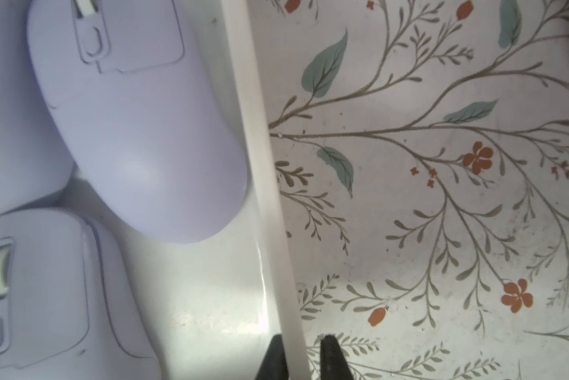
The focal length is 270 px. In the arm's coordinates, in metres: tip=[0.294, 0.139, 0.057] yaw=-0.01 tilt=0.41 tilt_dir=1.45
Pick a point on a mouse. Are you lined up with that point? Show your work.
Mouse: at (154, 145)
Spot straight below the gripper: (302, 299)
Gap right in the image ≈ -0.056 m
Gap up in the image ≈ 0.069 m
Image right, in the arm's axes = (cos(yaw), sin(yaw)) = (cos(-0.01), sin(-0.01)) = (1.000, -0.010)
Image up, in the arm's axes = (-sin(yaw), cos(yaw)) = (0.010, 1.000)
Move = gap right × image right + gap up × image up = -0.056 × (1.000, -0.010) + 0.069 × (0.010, 1.000) = (-0.055, 0.070) m
New position = tip + move = (0.294, 0.139) + (-0.055, 0.070) = (0.239, 0.209) m
Distance to move = √((-0.055)² + 0.070²) = 0.089 m
Lined up (within 0.02 m)? 0.089 ≥ 0.02, so no
